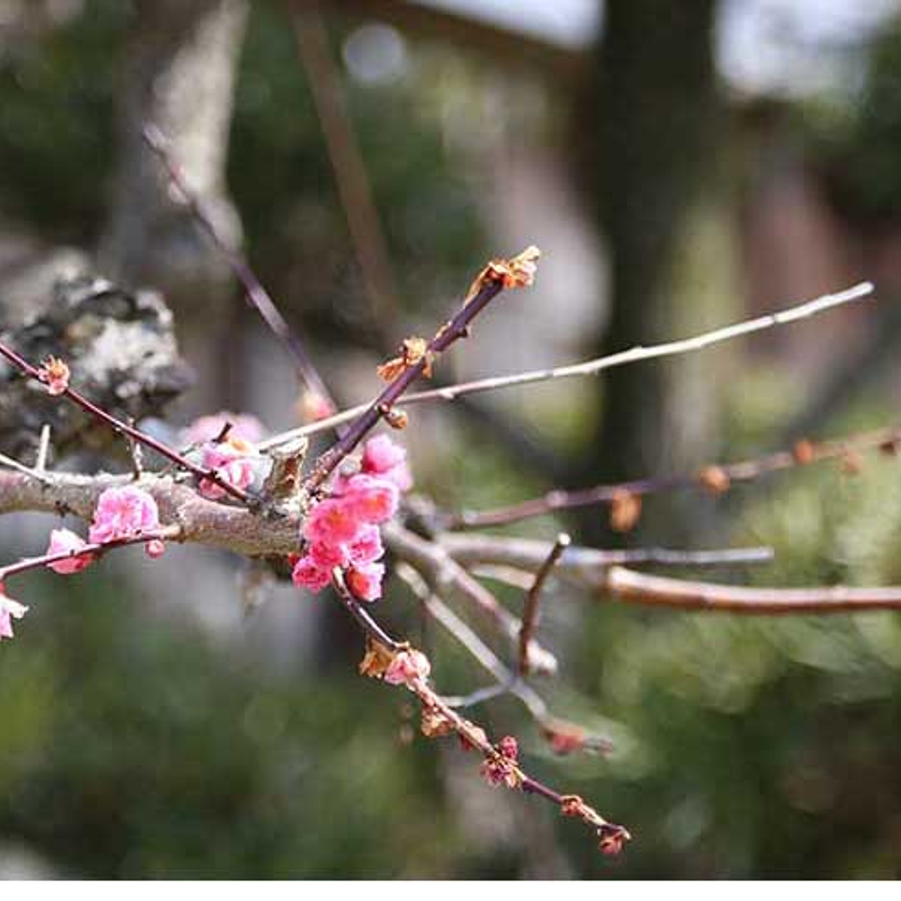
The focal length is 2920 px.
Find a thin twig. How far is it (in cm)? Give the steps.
Location: (589, 364)
Edges: (263, 442), (870, 293)
Size in pixels = √((870 - 263)² + (442 - 293)²) = 625 px
Actual size ≈ 22.5 cm
Depth = focal length · actual size / size in pixels = 2920 · 22.5 / 625 = 105.1 cm
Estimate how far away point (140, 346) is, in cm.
121.3
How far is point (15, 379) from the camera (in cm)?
119.8
